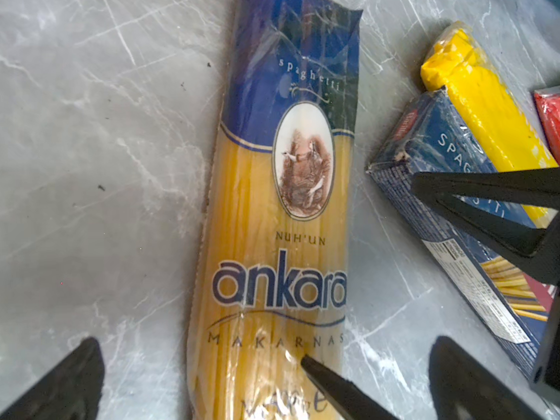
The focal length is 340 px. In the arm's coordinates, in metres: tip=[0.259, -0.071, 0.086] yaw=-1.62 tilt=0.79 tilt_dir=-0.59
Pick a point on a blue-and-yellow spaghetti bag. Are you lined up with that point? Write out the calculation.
Blue-and-yellow spaghetti bag: pixel (271, 274)
Going straight down, the gripper lands at: (204, 318)
Offset right in the picture ≈ 0.026 m
Offset up in the picture ≈ 0.016 m
Picture right, in the arm's axes = (cos(yaw), sin(yaw)) = (cos(-1.62), sin(-1.62)) = (-0.049, -0.999)
Picture up, in the arm's axes = (-sin(yaw), cos(yaw)) = (0.999, -0.049)
Move = offset right × picture right + offset up × picture up = 0.026 × (-0.049, -0.999) + 0.016 × (0.999, -0.049) = (0.015, -0.027) m
New position = tip + move = (0.259, -0.071) + (0.015, -0.027) = (0.274, -0.098) m
Length of the move = √(0.015² + (-0.027)²) = 0.031 m
Lined up (within 0.02 m)? 0.031 ≥ 0.02, so no
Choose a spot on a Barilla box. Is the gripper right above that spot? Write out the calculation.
Barilla box: pixel (431, 143)
Going straight down, the gripper lands at: (204, 318)
Offset right in the picture ≈ 0.137 m
Offset up in the picture ≈ 0.083 m
Picture right, in the arm's axes = (cos(yaw), sin(yaw)) = (cos(-1.62), sin(-1.62)) = (-0.049, -0.999)
Picture up, in the arm's axes = (-sin(yaw), cos(yaw)) = (0.999, -0.049)
Move = offset right × picture right + offset up × picture up = 0.137 × (-0.049, -0.999) + 0.083 × (0.999, -0.049) = (0.076, -0.141) m
New position = tip + move = (0.259, -0.071) + (0.076, -0.141) = (0.335, -0.212) m
Length of the move = √(0.076² + (-0.141)²) = 0.160 m
Lined up (within 0.02 m)? 0.160 ≥ 0.02, so no
